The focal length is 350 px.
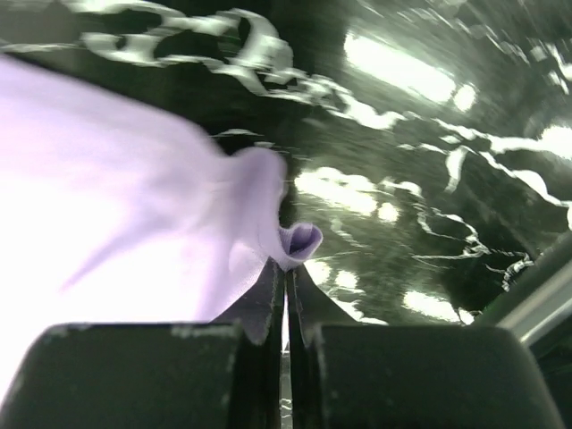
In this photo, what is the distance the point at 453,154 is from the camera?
0.165 metres

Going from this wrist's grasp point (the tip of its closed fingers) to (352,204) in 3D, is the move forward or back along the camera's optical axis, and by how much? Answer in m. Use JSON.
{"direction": "forward", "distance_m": 0.033}

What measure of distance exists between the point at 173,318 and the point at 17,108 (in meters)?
0.140

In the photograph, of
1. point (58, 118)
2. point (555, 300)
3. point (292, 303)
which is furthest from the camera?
point (555, 300)

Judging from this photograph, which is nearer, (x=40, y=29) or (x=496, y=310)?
(x=40, y=29)

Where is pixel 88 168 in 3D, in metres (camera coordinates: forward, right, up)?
(0.172, -0.099, 0.025)

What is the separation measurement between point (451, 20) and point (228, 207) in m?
0.127

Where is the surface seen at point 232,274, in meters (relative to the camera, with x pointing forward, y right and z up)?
(0.202, -0.033, -0.032)

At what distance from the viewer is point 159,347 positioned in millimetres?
33

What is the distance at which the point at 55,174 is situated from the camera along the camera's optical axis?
0.174 meters

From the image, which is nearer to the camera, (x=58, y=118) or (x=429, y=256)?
(x=58, y=118)

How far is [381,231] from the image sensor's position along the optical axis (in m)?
0.192

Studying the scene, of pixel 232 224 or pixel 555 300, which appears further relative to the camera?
pixel 555 300

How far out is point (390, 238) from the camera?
7.63 inches

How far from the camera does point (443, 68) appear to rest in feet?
0.470

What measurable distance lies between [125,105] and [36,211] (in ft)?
0.277

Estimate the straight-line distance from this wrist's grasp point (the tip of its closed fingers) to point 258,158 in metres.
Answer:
0.052

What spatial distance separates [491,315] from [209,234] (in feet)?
0.626

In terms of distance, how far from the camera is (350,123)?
0.158m

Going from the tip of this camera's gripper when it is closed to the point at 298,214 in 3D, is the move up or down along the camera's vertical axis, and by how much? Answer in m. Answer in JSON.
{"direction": "up", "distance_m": 0.022}

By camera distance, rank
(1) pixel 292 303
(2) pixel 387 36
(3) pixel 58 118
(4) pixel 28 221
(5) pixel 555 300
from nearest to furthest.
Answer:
(1) pixel 292 303 < (2) pixel 387 36 < (3) pixel 58 118 < (4) pixel 28 221 < (5) pixel 555 300

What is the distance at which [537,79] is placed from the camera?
0.145 m

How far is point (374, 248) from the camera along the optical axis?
0.652 feet

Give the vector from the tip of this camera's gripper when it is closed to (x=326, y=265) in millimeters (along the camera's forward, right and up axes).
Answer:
(58, 24, -9)

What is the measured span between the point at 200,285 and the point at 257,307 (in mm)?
128

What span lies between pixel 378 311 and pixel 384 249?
0.173 feet

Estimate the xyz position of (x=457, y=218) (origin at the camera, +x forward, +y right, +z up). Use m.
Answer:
(0.186, 0.089, 0.000)
